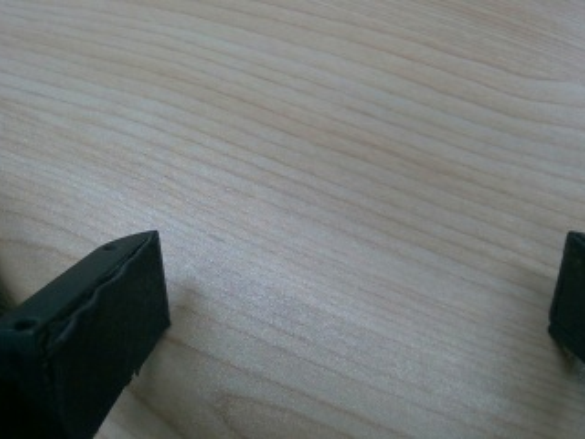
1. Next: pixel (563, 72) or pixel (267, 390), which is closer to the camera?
pixel (267, 390)
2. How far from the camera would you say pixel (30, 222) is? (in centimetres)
11.3
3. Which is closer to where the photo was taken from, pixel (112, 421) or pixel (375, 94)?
pixel (112, 421)
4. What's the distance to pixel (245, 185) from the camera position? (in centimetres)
11.3
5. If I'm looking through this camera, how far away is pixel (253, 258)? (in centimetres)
10.3
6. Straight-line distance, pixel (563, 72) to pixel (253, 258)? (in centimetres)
11.8
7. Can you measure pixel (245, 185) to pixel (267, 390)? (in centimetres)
5.4
